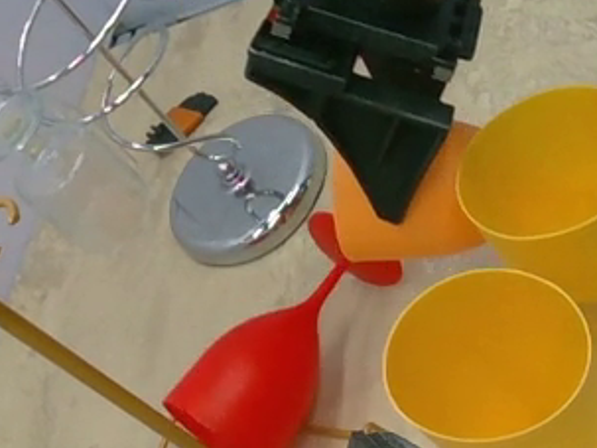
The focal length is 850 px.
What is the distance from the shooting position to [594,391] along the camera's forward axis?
35.6 cm

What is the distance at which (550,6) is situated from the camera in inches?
27.49

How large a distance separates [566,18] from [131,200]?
34.9 cm

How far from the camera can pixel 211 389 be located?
1.740ft

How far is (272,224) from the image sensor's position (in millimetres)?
685

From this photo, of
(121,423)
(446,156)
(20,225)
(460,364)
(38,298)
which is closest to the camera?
(460,364)

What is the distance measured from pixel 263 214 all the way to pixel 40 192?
202mm

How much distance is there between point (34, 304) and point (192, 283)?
7.66 inches

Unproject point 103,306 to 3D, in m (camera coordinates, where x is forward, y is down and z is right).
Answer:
(0.754, 0.075, -0.179)

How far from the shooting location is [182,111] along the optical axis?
0.85 meters

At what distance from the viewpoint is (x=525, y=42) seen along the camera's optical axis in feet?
2.30

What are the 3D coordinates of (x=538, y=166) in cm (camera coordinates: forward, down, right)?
(43.3, -2.6, 11.1)

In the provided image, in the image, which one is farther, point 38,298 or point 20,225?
point 20,225

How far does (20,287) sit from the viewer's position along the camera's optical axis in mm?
835

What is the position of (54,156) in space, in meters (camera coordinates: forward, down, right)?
(0.547, -0.045, -0.162)

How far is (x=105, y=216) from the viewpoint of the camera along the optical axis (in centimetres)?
57.9

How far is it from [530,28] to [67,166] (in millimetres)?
371

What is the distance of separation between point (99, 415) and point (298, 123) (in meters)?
0.30

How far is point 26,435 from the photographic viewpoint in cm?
71.1

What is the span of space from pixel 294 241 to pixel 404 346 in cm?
30.2

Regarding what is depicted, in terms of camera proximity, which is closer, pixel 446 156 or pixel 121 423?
pixel 446 156

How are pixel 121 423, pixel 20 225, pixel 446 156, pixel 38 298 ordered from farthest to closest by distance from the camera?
pixel 20 225 → pixel 38 298 → pixel 121 423 → pixel 446 156
